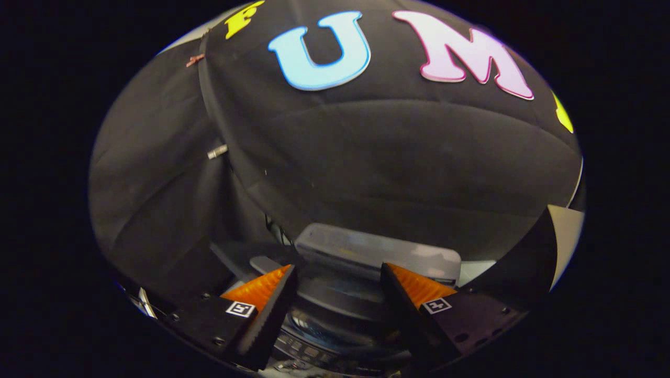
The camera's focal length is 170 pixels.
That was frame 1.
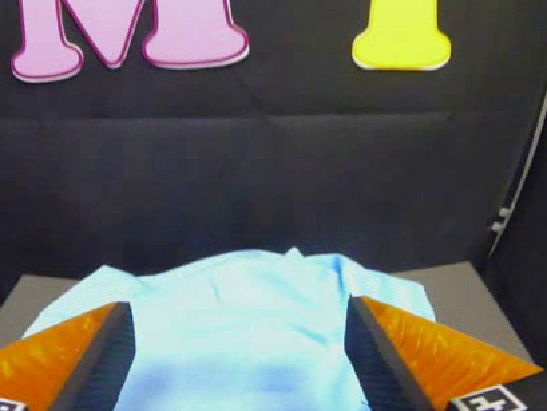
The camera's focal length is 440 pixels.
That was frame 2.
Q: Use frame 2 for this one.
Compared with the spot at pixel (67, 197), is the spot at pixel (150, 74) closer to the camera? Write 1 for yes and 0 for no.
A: 1
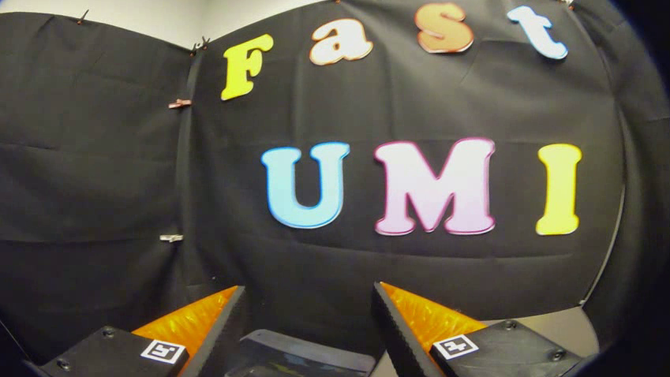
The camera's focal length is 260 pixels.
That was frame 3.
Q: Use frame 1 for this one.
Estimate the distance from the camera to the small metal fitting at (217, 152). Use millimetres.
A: 663
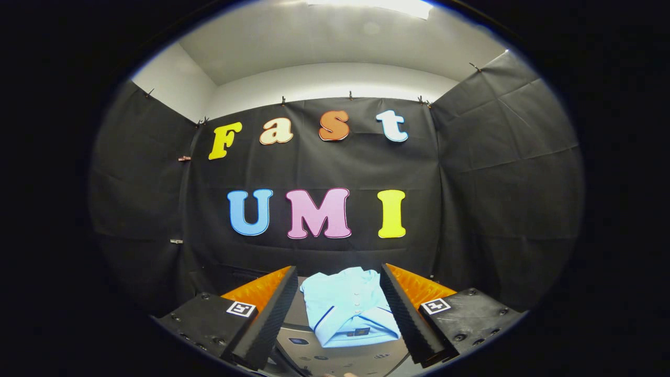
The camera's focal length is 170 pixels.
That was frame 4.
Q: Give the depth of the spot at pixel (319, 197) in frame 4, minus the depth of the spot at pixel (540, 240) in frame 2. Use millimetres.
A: 217
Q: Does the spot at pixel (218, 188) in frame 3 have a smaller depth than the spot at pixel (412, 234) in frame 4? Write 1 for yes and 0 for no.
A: 0
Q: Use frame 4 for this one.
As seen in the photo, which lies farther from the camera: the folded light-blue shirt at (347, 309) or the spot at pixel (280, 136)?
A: spot at pixel (280, 136)
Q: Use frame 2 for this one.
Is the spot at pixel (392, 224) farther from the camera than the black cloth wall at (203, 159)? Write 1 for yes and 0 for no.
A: 1
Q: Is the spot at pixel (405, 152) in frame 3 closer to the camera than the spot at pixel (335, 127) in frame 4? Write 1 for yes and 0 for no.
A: 1
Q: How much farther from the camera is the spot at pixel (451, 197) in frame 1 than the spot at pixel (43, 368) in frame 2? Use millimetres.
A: 355
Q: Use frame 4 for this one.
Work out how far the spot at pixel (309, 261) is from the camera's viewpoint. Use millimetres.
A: 857
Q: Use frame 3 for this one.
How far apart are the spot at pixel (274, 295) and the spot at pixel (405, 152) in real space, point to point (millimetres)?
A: 747
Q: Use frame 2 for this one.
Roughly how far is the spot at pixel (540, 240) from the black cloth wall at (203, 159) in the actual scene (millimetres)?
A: 631
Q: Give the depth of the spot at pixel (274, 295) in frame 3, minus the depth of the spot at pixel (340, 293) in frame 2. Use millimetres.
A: 602
